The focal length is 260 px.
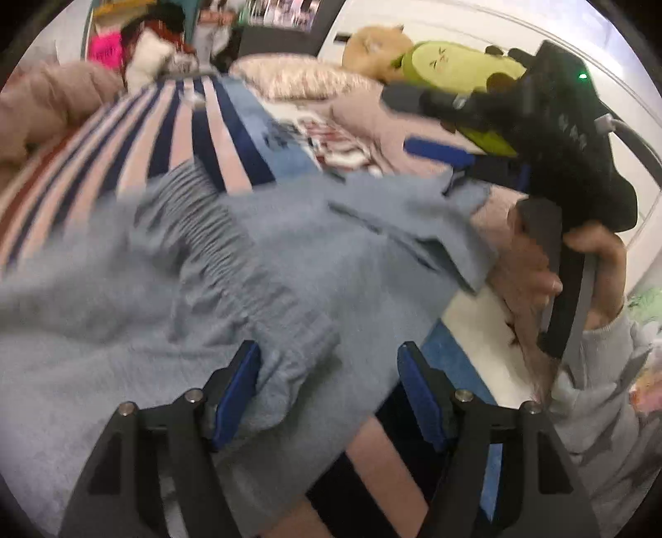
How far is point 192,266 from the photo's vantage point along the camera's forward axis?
13.0 centimetres

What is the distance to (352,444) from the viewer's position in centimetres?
12.3

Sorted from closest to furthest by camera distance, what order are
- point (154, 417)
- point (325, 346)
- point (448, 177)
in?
point (154, 417)
point (325, 346)
point (448, 177)

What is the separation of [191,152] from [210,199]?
240 mm

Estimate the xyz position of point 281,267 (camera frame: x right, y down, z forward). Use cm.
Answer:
(-3.5, -0.8, 18.1)

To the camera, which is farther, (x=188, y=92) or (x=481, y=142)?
(x=188, y=92)

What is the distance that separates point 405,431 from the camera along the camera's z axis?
0.439ft

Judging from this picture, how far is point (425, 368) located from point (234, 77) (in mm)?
1100

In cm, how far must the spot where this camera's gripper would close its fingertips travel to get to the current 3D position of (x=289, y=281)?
6.0

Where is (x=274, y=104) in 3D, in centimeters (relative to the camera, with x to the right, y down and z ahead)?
(-13.3, -41.8, 49.4)

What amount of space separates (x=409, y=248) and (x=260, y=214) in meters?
0.135

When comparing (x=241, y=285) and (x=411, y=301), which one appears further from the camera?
(x=411, y=301)

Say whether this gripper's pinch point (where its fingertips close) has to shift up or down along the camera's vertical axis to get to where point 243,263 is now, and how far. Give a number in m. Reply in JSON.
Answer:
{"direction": "up", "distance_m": 0.043}

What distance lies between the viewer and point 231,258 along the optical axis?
0.132m

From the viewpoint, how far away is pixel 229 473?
91mm

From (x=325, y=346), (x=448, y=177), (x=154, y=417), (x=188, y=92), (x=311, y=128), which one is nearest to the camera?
(x=154, y=417)

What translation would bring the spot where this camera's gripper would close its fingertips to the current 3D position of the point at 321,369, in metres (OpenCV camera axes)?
(-0.004, 0.018, 0.010)

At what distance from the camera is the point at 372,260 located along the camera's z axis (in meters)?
0.195

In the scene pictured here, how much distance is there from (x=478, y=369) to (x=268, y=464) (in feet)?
0.570

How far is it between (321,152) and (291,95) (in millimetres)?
317

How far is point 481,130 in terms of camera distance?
82 mm

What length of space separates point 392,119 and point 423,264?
29.9 centimetres

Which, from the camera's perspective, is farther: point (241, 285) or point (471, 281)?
point (471, 281)

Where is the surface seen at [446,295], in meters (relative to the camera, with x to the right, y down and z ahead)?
(0.109, 0.016, 0.219)

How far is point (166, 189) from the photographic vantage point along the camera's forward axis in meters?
0.127

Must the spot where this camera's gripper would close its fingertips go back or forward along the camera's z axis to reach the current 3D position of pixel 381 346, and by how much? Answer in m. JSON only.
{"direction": "forward", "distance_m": 0.037}

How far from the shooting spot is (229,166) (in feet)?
0.925
